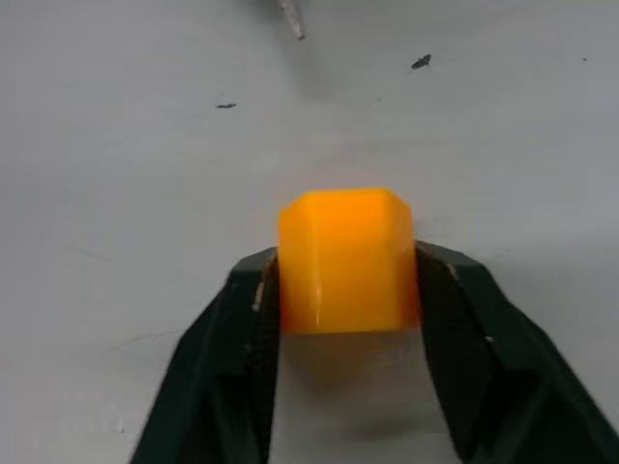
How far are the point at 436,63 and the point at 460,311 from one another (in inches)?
3.41

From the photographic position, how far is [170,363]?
2.46 inches

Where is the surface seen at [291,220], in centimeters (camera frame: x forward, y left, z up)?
(9.1, 0.4, 0.2)

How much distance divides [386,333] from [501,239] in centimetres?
4.4

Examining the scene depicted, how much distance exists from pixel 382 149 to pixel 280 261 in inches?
1.91

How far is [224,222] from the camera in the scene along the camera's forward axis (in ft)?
0.36

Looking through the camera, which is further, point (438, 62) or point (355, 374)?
point (438, 62)

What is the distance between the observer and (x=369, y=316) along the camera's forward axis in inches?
3.05

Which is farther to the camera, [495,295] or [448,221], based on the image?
[448,221]

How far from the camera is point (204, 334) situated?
0.07m

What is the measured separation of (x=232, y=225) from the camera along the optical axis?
10.9 centimetres

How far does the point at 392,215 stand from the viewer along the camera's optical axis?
8.5 cm

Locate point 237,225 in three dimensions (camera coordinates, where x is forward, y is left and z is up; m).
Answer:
(0.109, 0.021, 0.001)

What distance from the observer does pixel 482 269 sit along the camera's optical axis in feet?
0.24

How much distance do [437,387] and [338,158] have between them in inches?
2.63

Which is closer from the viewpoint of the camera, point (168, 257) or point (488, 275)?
point (488, 275)

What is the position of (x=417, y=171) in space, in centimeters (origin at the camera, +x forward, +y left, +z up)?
(11.1, -3.2, 1.7)

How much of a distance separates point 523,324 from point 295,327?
0.145 ft

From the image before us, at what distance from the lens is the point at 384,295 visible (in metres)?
0.08

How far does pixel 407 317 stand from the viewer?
81 millimetres
